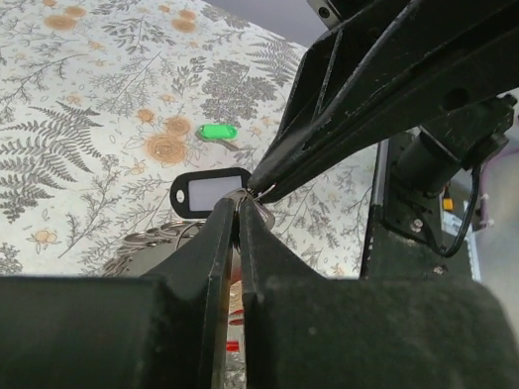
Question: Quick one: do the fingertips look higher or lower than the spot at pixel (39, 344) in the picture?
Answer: higher

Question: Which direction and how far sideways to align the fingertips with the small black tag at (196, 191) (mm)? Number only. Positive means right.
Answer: -17

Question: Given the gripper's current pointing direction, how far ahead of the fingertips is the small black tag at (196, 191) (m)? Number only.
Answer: 0.017

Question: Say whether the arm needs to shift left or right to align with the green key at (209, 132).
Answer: left

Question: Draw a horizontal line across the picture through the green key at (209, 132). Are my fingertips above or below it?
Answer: below

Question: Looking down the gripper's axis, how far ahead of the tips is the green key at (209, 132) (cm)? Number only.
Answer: 23.0

